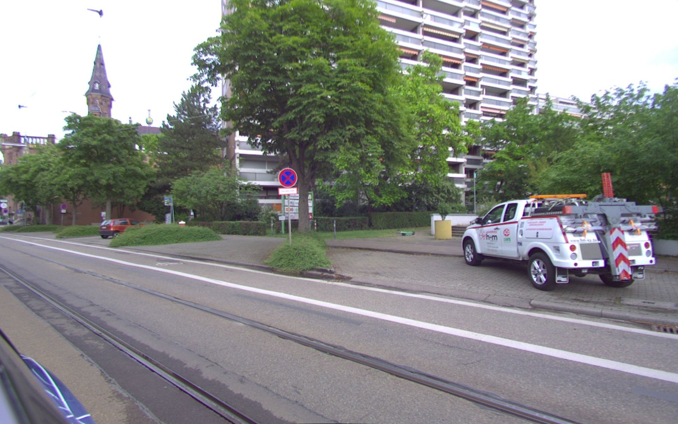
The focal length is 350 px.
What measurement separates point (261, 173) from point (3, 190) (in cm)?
3727

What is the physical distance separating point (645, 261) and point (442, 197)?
21.7 metres

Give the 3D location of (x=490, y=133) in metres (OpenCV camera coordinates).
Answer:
(15.90, -7.62, 35.74)

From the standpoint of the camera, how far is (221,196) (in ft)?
90.5

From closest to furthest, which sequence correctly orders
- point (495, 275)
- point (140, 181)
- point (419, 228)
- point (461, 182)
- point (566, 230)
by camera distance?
point (566, 230)
point (495, 275)
point (419, 228)
point (140, 181)
point (461, 182)

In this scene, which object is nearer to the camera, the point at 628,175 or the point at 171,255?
the point at 628,175

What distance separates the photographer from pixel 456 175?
37742 mm

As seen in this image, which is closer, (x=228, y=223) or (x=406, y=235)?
(x=406, y=235)

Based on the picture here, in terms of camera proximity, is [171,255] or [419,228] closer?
[171,255]

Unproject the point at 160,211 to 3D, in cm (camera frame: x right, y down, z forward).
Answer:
(-1691, 6, 3430)

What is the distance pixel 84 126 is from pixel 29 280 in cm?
2692

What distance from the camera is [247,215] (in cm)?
3216

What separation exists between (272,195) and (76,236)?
54.2ft

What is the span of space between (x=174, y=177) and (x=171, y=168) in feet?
3.28

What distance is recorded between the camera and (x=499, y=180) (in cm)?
4010

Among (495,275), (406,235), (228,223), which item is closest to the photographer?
(495,275)

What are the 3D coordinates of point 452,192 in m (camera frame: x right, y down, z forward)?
(9.61, -1.44, 28.48)

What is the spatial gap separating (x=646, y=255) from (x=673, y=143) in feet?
17.4

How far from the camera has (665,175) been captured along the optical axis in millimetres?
9531

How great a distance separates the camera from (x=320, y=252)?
10.7 metres

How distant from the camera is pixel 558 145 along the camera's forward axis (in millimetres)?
28745

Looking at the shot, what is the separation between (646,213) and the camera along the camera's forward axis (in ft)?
21.0

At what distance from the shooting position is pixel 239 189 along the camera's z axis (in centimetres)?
2896
